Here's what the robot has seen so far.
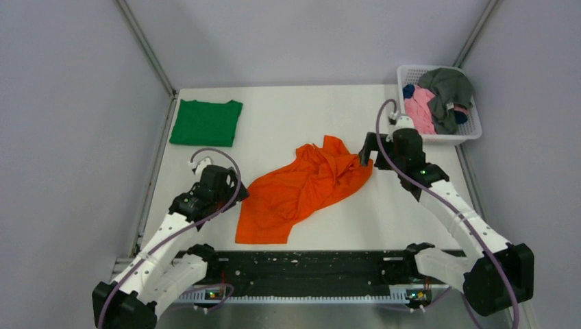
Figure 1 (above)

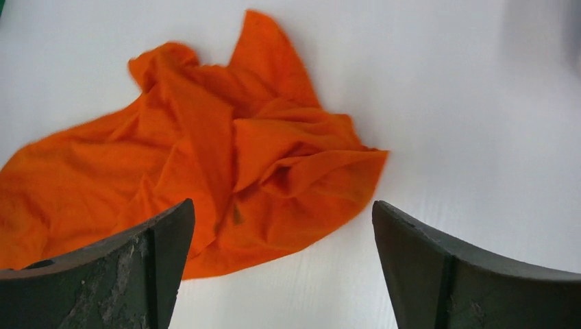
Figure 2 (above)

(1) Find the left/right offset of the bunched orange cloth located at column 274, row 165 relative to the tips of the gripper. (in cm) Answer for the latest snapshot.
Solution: I'd say 1 centimeter left.
